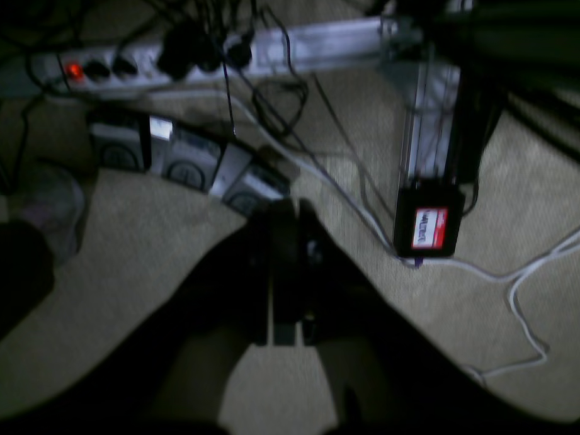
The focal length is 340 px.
Measured from the camera, the closer of the surface at (176, 176) and the power strip at pixel (134, 64) is the power strip at pixel (134, 64).
In this image, the depth of the surface at (121, 291) is roughly 78.0cm.
The distance between the camera and the surface at (365, 244) comes out to 71.0cm.
In this image, the depth of the surface at (230, 97) is roughly 56.8cm.
From the lens, the surface at (296, 172) is about 63.6cm away.
In camera coordinates, the surface at (26, 80) has a depth of 48.8cm.
The z-distance from the camera to the surface at (281, 149) is 61.1cm.
